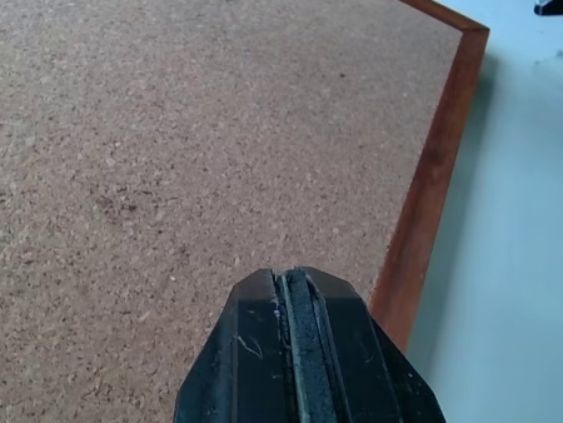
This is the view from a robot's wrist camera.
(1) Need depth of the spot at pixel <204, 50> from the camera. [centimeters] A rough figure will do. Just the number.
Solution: 26
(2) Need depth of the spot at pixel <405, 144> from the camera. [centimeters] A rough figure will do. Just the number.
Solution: 25
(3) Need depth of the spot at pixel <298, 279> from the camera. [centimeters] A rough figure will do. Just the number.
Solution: 8
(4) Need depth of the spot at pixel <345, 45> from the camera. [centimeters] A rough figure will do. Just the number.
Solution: 29
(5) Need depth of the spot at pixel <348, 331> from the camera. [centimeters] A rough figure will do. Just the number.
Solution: 7
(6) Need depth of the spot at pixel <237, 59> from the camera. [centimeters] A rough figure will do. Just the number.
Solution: 26
